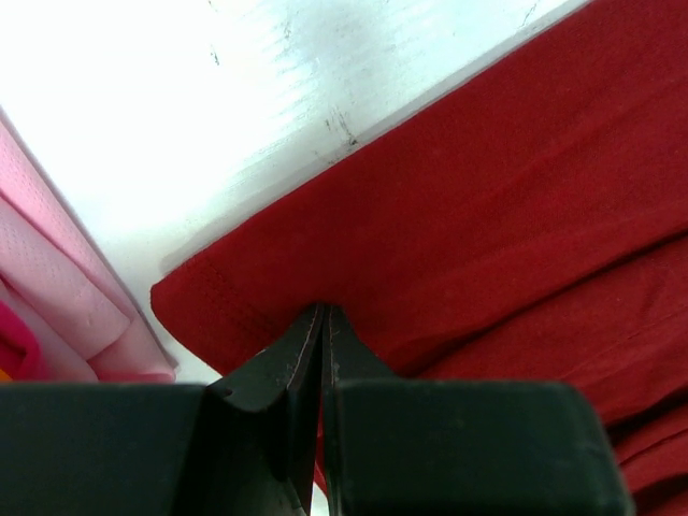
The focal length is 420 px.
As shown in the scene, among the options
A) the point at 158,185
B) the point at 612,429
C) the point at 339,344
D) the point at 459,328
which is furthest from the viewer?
the point at 612,429

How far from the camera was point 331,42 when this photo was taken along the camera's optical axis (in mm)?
113

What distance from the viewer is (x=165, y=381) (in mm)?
155

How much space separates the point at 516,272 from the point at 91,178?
139mm

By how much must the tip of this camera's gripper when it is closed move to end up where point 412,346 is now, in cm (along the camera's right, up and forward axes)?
(3.2, -1.3, 0.5)

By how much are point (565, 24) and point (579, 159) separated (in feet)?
0.126

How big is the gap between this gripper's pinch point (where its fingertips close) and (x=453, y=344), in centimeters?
5.0

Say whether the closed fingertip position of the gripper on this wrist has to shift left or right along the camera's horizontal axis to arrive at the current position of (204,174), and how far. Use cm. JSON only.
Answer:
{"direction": "left", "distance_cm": 3.5}

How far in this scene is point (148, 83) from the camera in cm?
11.6

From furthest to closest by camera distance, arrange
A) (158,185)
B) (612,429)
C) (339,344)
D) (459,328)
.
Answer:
1. (612,429)
2. (459,328)
3. (158,185)
4. (339,344)

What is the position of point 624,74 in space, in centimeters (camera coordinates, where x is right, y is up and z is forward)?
(8.1, 5.4, 11.9)

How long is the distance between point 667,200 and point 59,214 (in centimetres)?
19.2

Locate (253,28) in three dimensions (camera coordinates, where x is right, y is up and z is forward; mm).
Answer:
(-23, 63, 111)

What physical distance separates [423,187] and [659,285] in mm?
93

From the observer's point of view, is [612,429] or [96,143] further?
[612,429]

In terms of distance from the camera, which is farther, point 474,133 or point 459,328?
point 459,328

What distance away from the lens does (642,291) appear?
145 millimetres

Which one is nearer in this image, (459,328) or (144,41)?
(144,41)

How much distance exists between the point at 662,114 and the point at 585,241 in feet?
0.140

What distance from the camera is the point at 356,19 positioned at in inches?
4.34

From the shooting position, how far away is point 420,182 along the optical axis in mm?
128

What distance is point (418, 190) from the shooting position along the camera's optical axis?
129 mm

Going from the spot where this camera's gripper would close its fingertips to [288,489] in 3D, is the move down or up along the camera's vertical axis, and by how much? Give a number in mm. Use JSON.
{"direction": "down", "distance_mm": 19}

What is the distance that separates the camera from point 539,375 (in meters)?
0.155

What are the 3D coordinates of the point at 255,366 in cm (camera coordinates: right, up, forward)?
(-1.8, -2.2, 9.0)

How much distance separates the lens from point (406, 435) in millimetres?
33

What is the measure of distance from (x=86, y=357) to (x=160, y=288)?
3.5cm
